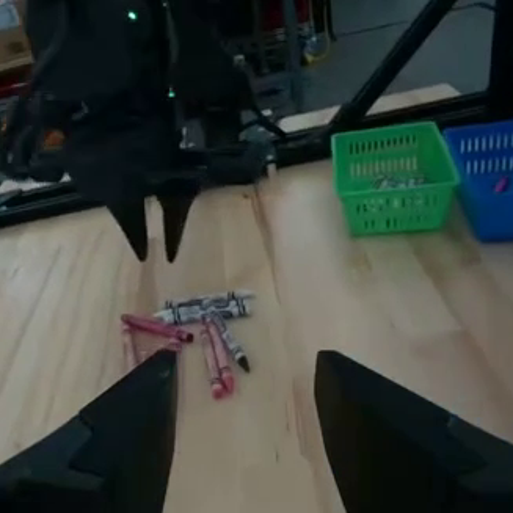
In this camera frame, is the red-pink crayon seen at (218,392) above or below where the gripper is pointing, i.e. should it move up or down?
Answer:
down
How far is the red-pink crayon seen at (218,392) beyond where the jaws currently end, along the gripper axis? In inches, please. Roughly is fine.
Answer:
approximately 10 inches
